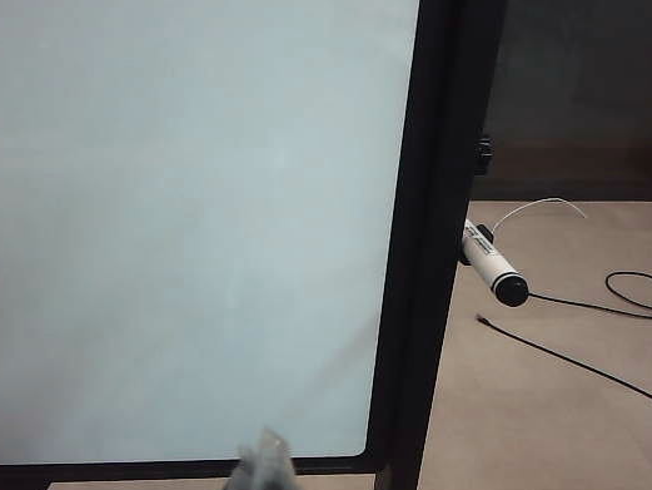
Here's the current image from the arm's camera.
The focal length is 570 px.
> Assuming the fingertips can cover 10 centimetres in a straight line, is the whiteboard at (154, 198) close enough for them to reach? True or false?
false
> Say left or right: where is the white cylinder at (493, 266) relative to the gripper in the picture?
right
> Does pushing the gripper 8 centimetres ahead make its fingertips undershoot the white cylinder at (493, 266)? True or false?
true
